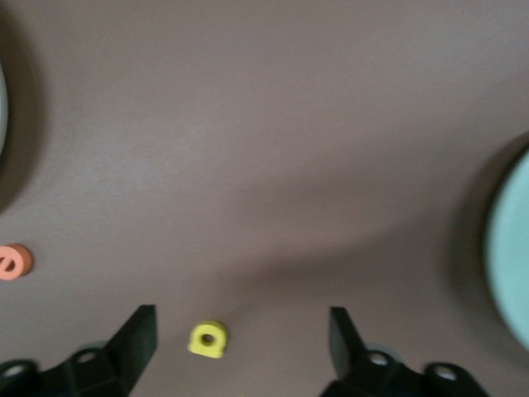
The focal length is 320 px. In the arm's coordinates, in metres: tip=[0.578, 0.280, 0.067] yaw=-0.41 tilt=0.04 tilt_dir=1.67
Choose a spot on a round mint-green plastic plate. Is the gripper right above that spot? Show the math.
Round mint-green plastic plate: pixel (507, 229)
Spot straight below the gripper: (253, 271)
Gap right in the picture ≈ 0.181 m
Gap up in the picture ≈ 0.031 m
Picture right, in the arm's axes = (cos(yaw), sin(yaw)) = (cos(-0.41), sin(-0.41)) = (0.917, -0.399)
Picture up, in the arm's axes = (-sin(yaw), cos(yaw)) = (0.399, 0.917)
Move = gap right · picture right + gap up · picture up = 0.181 · (0.917, -0.399) + 0.031 · (0.399, 0.917) = (0.178, -0.044) m
New position = tip + move = (0.578, 0.280) + (0.178, -0.044) = (0.756, 0.236) m
Distance to move = √(0.178² + (-0.044)²) = 0.183 m
Lined up (within 0.02 m)? 0.183 ≥ 0.02, so no
